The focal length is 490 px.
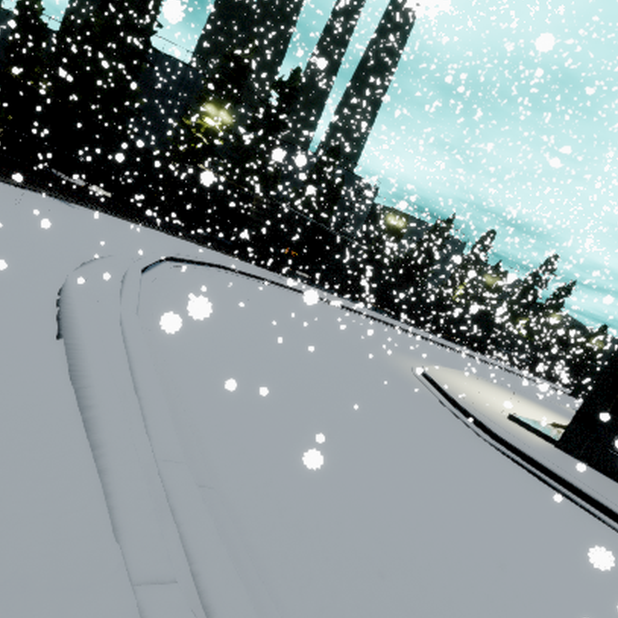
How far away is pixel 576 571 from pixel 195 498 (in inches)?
250

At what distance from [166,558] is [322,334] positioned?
1635cm

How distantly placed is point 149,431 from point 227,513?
1144mm

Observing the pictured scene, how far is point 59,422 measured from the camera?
412 centimetres

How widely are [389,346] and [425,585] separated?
70.7ft

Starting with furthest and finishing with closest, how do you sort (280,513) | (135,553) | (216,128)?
1. (216,128)
2. (280,513)
3. (135,553)

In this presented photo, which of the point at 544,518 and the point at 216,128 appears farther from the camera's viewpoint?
the point at 216,128

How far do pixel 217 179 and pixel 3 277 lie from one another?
106 feet

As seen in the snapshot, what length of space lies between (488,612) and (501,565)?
1427 millimetres

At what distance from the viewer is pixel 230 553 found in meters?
3.82

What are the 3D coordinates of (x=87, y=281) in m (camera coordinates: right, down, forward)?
(-4.54, -0.55, 9.57)

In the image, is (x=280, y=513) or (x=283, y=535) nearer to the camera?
(x=283, y=535)

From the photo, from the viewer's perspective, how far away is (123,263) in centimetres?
1334

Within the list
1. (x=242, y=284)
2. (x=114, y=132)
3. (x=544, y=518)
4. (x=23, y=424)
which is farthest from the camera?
(x=114, y=132)

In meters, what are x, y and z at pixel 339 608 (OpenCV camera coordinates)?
(0.25, 2.53, 3.93)

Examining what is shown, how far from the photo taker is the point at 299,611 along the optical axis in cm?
367

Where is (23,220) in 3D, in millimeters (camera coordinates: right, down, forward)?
(-7758, -2377, 12671)

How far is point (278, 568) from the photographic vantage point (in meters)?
4.05

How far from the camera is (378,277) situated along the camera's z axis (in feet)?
157

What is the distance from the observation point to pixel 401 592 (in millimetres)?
4594

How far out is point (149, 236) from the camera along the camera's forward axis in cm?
2352

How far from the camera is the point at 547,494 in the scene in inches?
434
